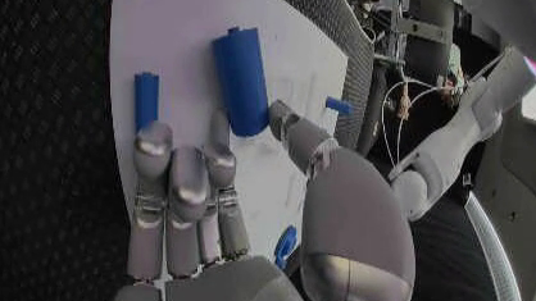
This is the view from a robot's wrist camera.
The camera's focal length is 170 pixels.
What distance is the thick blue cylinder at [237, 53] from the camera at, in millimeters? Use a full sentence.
The range from the camera to the thick blue cylinder at [237, 53] is 106 millimeters.
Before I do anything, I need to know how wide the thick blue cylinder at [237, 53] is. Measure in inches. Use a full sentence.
The span of the thick blue cylinder at [237, 53] from edge to edge is 1.3 inches.
